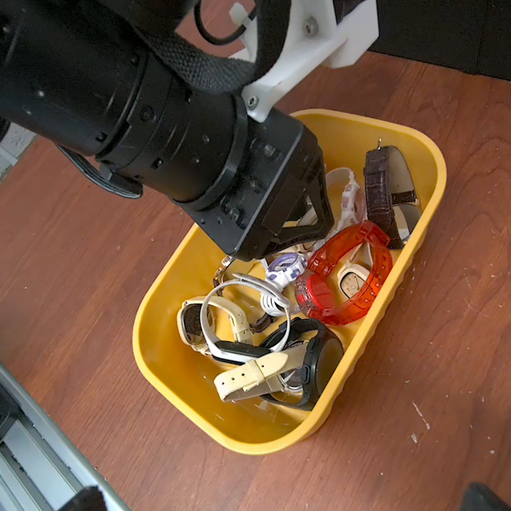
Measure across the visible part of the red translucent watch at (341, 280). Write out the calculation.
Actual span ≈ 7.8 cm
Endpoints: (316, 318), (377, 227)
Span in the image = √((377 - 316)² + (318 - 227)²) = 110 px
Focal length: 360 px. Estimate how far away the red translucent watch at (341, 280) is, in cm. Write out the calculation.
Distance = focal length · actual span / span in the image = 360 · 7.8 / 110 = 25.5 cm
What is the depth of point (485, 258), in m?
0.278
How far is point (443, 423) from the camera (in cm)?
24.4
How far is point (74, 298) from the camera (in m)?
0.395
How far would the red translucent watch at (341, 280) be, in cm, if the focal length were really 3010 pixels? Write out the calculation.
Distance = focal length · actual span / span in the image = 3010 · 7.8 / 110 = 213.4 cm
